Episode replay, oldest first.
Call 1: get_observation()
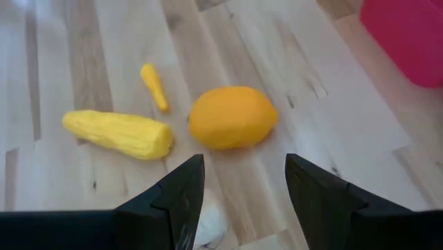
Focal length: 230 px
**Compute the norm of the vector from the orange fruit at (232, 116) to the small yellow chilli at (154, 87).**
about 10.8 cm

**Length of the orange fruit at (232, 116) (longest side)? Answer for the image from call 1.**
about 7.5 cm

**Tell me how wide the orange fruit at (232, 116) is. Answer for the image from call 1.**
about 5.1 cm

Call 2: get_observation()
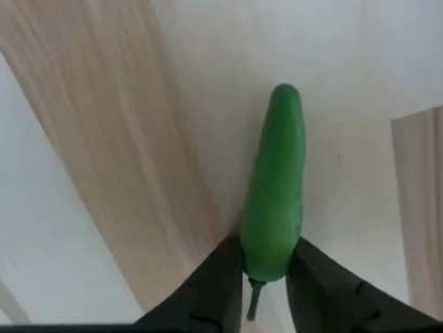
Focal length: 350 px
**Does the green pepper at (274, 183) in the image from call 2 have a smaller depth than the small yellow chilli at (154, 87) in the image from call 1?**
yep

